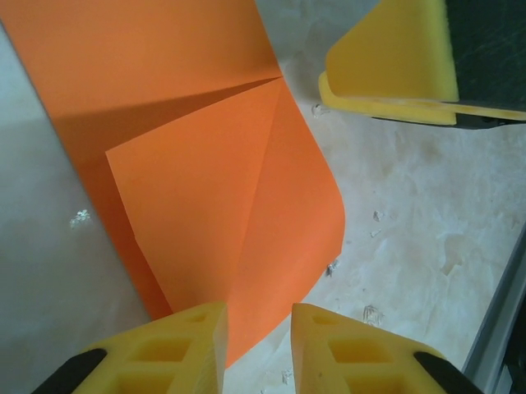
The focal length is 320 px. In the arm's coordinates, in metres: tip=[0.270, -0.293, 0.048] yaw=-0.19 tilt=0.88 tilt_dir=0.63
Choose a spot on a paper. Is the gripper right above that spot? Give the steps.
Paper: at (205, 164)
Where the gripper would land: (204, 303)
Gap right in the image ≈ -0.002 m
Gap up in the image ≈ 0.052 m
Image right, in the arm's axes = (cos(yaw), sin(yaw)) = (cos(-0.19), sin(-0.19)) = (0.982, -0.189)
Image up, in the arm's axes = (-sin(yaw), cos(yaw)) = (0.189, 0.982)
Move = gap right · image right + gap up · image up = -0.002 · (0.982, -0.189) + 0.052 · (0.189, 0.982) = (0.008, 0.051) m
New position = tip + move = (0.270, -0.293) + (0.008, 0.051) = (0.278, -0.242) m
Distance to move = √(0.008² + 0.051²) = 0.052 m
Lined up (within 0.02 m)? 0.052 ≥ 0.02, so no
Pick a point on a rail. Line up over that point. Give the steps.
Rail: at (497, 328)
Where the gripper would land: (204, 303)
Gap right in the image ≈ 0.282 m
Gap up in the image ≈ -0.049 m
Image right, in the arm's axes = (cos(yaw), sin(yaw)) = (cos(-0.19), sin(-0.19)) = (0.982, -0.189)
Image up, in the arm's axes = (-sin(yaw), cos(yaw)) = (0.189, 0.982)
Move = gap right · image right + gap up · image up = 0.282 · (0.982, -0.189) + (-0.049) · (0.189, 0.982) = (0.268, -0.101) m
New position = tip + move = (0.270, -0.293) + (0.268, -0.101) = (0.538, -0.394) m
Distance to move = √(0.268² + (-0.101)²) = 0.286 m
Lined up before moving (within 0.02 m)? 0.286 ≥ 0.02, so no
